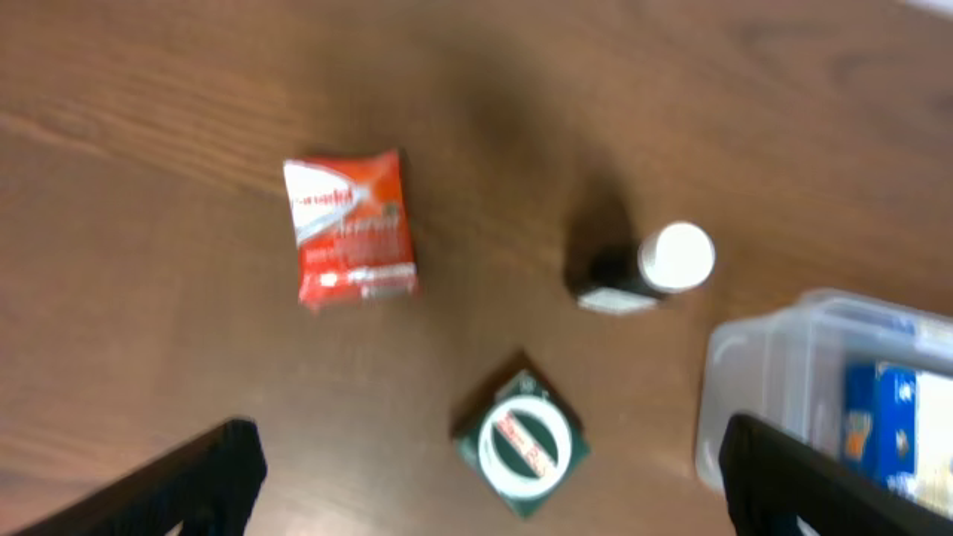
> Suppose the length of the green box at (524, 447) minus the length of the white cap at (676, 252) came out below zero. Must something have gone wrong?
Yes
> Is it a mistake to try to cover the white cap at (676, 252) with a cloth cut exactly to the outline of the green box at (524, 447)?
No
